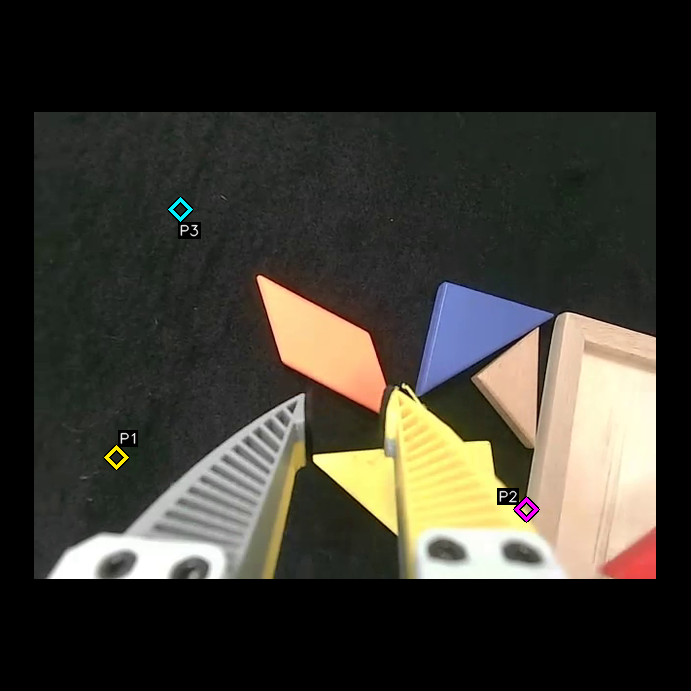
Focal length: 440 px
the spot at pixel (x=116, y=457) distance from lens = 0.159 meters.
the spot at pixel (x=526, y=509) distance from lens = 0.168 meters.
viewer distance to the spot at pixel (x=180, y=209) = 0.180 meters.
